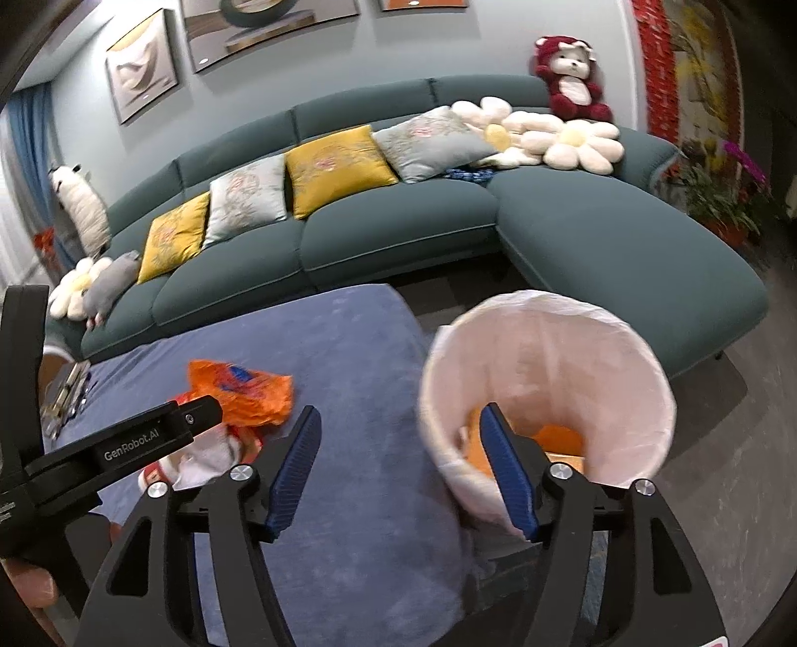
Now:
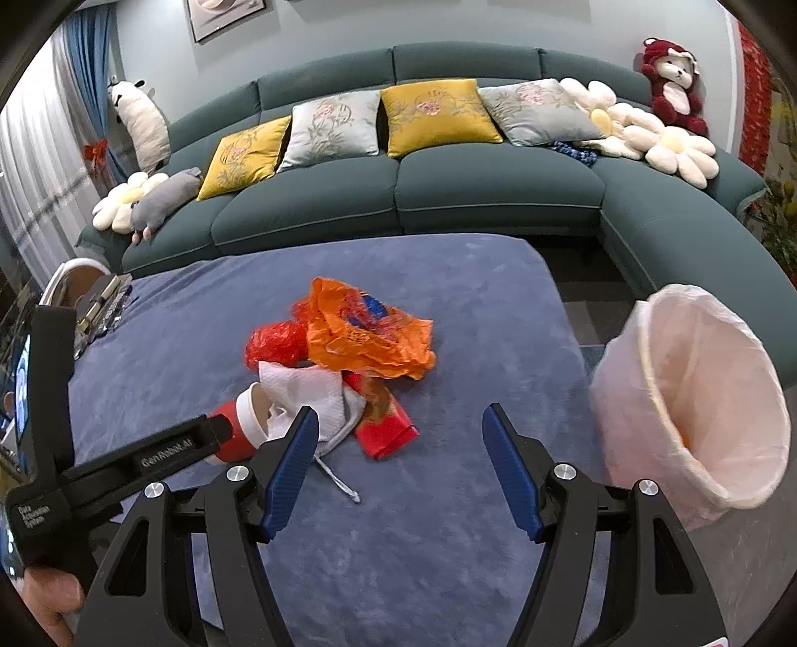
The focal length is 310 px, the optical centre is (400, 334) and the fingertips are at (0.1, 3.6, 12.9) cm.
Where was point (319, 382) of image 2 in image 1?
[210, 435]
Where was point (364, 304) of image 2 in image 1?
[232, 373]
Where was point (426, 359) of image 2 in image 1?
[280, 408]
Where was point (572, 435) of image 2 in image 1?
[400, 455]
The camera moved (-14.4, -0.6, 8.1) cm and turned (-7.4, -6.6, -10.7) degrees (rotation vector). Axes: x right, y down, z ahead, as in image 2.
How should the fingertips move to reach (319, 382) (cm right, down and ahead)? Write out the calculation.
Match in image 1: (210, 435)
Lens distortion: too large to triangulate
Estimated depth ≈ 28.7 cm
Right of the camera ≈ -7.8 cm
Down from the camera ≈ 4.6 cm
From the fingertips = (right, down, depth) − fingertips = (-7.8, 4.6, 28.7) − (0.1, 3.6, 12.9) = (-7.9, 1.0, 15.8) cm
Between the fingers? no
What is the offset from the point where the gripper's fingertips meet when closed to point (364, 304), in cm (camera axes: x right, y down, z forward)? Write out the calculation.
Match in image 1: (232, 373)
Lens distortion: too large to triangulate
Estimated depth ≈ 30.3 cm
Right of the camera = (x − centre x) × depth ÷ focal length = (364 − 400) × 30.3 ÷ 310 = -3.5 cm
Down from the camera = (y − centre y) × depth ÷ focal length = (304 − 334) × 30.3 ÷ 310 = -2.9 cm
From the fingertips = (right, down, depth) − fingertips = (-3.5, -2.9, 30.3) − (0.1, 3.6, 12.9) = (-3.6, -6.5, 17.4) cm
Between the fingers? no
